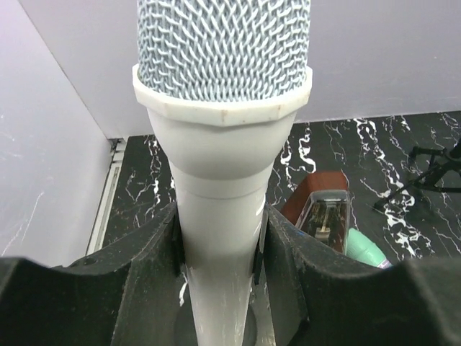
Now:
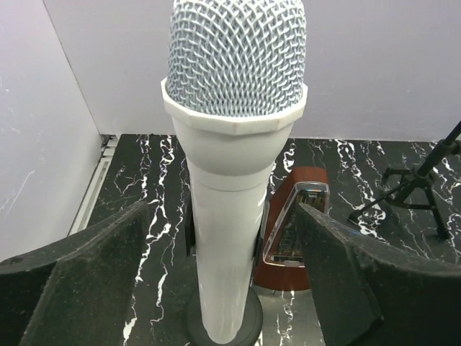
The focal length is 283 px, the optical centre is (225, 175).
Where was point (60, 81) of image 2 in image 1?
[58, 93]
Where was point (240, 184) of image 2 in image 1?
moved
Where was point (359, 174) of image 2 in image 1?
[382, 156]
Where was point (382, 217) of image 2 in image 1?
[411, 203]
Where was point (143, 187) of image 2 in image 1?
[156, 192]
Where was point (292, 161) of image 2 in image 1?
[308, 149]
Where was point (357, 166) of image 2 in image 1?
[380, 147]
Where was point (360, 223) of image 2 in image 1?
[386, 212]
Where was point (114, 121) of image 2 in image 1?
[120, 124]
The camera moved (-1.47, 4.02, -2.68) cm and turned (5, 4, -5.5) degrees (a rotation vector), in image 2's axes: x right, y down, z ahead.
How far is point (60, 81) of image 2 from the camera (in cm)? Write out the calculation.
Same point in image 1: (58, 93)
Lens distortion: small
Corrected for the turn = (58, 93) rotated by (-5, -4, 5.5) degrees = (42, 99)
Parallax in x = 42 − 60 = -18 px
Pixels from centre = 42 − 225 = -183 px
Depth = (focal length × move right − pixels from centre × move ahead) ÷ parallax = (283 × (-1.47) − (-183) × (-2.68)) ÷ (-18) = (-416.01 − 490.44) ÷ (-18) = -906.45 ÷ (-18) = 50.4 cm
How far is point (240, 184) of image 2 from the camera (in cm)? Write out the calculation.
Same point in image 1: it moved, so can't triangulate
Depth by eye ≈ 10.4 cm
